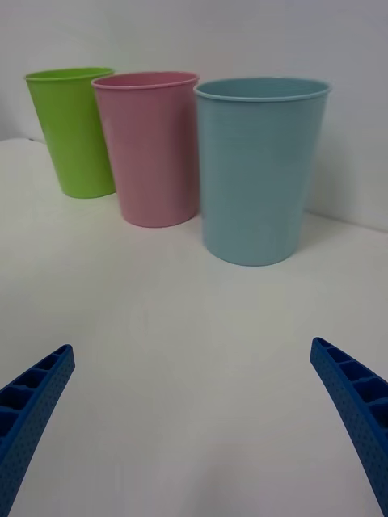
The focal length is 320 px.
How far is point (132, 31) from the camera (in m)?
0.58
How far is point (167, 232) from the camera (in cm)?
53.9
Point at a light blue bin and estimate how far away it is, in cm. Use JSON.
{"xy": [259, 169], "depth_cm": 37.0}
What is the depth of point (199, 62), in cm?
54.2
